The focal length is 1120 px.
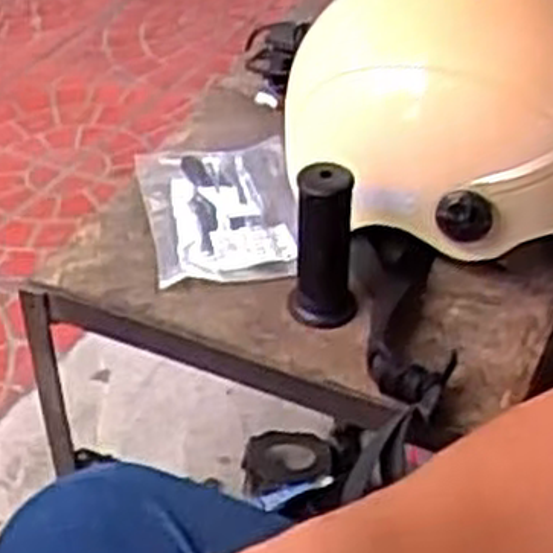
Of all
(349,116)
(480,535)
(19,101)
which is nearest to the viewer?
(480,535)

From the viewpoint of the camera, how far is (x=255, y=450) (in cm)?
113.7

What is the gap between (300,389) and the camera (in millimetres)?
731

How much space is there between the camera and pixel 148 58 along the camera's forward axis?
1.82 metres

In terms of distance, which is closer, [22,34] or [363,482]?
[363,482]

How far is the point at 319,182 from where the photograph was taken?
27.32 inches

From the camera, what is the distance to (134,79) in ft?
5.73

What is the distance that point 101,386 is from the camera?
121.9cm

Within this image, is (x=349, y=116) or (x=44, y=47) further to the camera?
(x=44, y=47)

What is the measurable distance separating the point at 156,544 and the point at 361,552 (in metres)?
0.20

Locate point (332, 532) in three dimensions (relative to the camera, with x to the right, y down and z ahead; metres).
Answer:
(0.019, 0.087, 0.389)

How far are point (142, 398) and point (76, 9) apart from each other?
1.00 meters

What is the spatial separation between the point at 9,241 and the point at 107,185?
0.15 meters

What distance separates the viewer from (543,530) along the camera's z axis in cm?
44.0

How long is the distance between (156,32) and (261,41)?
91.3 centimetres

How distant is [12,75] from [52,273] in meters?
1.08

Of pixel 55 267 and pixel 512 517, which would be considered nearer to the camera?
pixel 512 517

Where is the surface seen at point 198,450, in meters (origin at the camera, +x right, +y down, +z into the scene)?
(-0.079, 0.176, 1.143)

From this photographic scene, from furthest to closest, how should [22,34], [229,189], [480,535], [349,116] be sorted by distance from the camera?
1. [22,34]
2. [229,189]
3. [349,116]
4. [480,535]

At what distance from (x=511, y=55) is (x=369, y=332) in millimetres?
220

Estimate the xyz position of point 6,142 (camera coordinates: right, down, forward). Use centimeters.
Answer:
(-39.9, -19.8, 162.3)

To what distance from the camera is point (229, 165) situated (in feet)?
2.90

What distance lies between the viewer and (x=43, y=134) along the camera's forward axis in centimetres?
164.7
